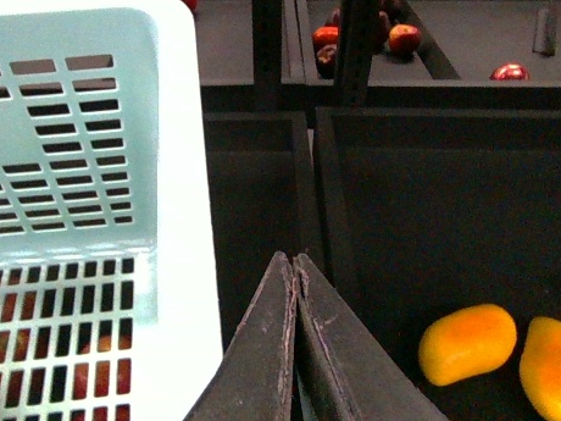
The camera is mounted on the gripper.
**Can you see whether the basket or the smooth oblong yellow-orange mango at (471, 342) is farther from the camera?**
The smooth oblong yellow-orange mango

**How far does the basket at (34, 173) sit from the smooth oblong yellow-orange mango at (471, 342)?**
451 millimeters

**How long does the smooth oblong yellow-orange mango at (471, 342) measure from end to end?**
109 millimeters

